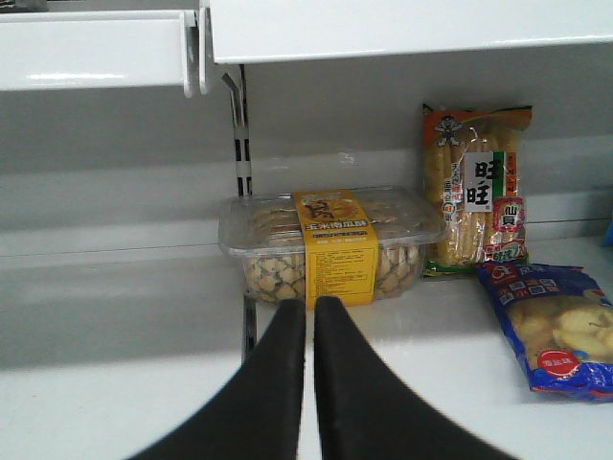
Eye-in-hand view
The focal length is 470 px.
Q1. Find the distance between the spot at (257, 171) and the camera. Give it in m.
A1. Its depth is about 0.595 m.

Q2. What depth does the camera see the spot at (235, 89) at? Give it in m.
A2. I'd say 0.548 m.

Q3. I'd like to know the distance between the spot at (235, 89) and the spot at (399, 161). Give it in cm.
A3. 22.4 cm or so.

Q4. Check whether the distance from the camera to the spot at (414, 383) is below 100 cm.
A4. Yep.

